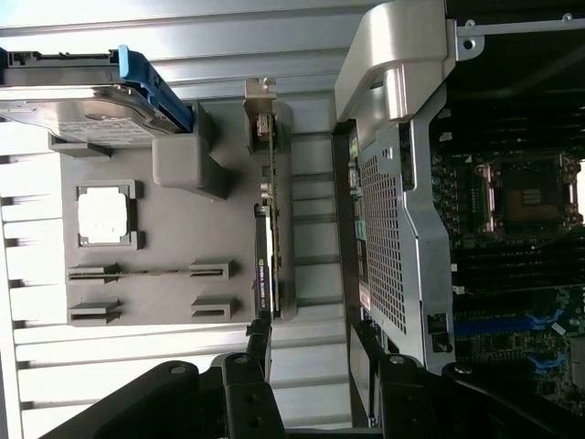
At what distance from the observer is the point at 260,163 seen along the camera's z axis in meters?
0.34

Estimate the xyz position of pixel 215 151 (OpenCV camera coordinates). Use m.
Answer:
(-0.072, -0.069, 0.341)

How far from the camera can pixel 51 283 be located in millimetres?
348

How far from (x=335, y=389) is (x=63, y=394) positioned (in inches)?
10.55

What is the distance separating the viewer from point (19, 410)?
0.35 meters

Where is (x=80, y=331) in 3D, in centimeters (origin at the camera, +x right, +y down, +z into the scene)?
(-20.7, 10.6, 35.0)

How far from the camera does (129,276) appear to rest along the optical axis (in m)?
0.34

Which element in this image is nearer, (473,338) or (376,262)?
(376,262)

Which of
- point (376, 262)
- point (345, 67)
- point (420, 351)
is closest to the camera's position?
point (420, 351)

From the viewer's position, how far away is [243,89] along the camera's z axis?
346mm

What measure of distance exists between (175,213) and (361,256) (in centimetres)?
17.7

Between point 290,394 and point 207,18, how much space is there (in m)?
0.37

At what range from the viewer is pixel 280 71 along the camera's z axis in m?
0.35

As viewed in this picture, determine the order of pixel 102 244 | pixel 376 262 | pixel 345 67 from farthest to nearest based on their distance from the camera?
pixel 102 244, pixel 376 262, pixel 345 67

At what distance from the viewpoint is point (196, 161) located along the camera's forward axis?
20.1 centimetres

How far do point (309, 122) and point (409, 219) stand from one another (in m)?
0.19

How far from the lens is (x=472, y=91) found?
1.014 feet

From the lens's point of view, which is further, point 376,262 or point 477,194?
point 477,194

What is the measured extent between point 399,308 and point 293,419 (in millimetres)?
204

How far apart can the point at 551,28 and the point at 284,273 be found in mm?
257

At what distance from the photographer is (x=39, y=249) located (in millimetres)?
346

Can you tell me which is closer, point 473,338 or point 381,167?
point 381,167

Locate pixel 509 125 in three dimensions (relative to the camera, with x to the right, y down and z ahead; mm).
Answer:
(200, -90, 328)
